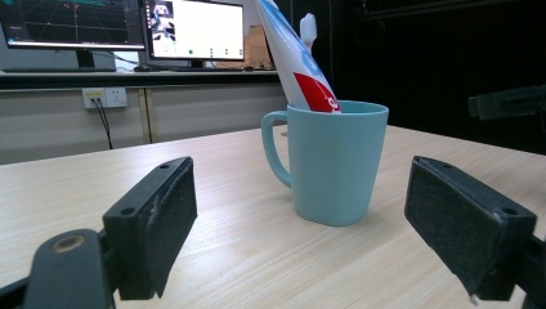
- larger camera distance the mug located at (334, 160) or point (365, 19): point (365, 19)
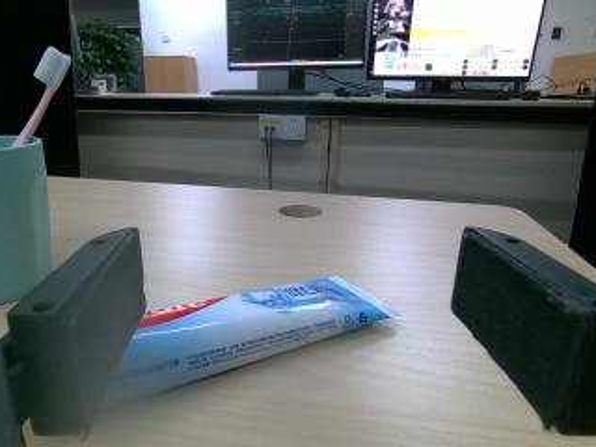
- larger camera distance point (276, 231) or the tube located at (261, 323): point (276, 231)
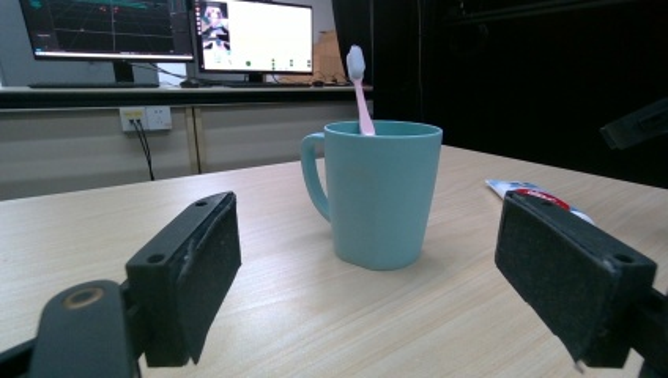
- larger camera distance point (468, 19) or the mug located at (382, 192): point (468, 19)
